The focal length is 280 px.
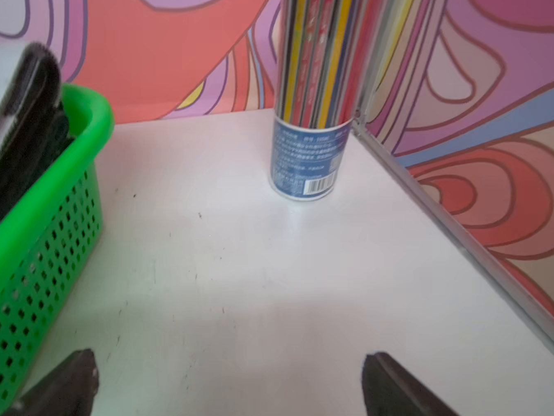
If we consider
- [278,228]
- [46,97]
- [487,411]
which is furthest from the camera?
[278,228]

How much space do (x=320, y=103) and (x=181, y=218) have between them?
14.9 centimetres

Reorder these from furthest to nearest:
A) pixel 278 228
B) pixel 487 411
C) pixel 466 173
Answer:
pixel 466 173 → pixel 278 228 → pixel 487 411

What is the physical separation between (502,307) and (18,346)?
0.321 meters

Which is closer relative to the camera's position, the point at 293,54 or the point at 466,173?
the point at 293,54

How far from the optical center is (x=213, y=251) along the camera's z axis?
225 millimetres

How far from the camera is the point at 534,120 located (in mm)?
251

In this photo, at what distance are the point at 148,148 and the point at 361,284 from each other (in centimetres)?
26.8

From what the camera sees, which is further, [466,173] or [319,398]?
[466,173]

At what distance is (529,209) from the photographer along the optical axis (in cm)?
26.3

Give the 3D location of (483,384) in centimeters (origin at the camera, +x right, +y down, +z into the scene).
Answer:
(12.4, 10.0, 18.8)

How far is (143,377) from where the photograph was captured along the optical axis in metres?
0.155

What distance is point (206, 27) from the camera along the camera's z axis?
0.356 meters

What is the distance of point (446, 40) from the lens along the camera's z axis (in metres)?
0.309

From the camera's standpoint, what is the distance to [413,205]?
302 millimetres

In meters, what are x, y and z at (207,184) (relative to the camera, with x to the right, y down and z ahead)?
(-0.074, -0.022, 0.282)

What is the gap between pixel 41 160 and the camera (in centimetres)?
14.5

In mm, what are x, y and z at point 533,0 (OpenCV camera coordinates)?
(191, -146, 240)

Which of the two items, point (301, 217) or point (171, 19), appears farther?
point (171, 19)

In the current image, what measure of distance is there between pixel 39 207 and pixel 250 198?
183 mm

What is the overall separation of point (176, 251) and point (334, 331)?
132 mm

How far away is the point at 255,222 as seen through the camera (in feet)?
0.831

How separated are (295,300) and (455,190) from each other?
0.738ft
